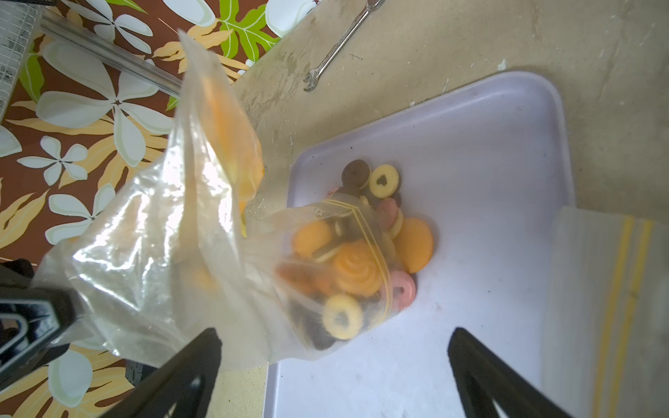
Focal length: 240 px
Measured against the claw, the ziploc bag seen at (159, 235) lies left.
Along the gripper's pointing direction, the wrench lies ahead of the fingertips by 32.5 cm.
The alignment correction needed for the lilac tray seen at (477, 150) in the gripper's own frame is 10.8 cm to the right and 4.5 cm up.
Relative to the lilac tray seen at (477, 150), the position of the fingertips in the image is lower.
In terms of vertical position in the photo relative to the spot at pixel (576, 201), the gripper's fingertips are further down.
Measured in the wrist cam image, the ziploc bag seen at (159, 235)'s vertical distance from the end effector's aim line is 3.1 cm up.
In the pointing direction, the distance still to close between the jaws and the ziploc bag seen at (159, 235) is 2.5 cm.
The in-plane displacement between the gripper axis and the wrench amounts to 2.3 cm to the left and 10.3 cm up.
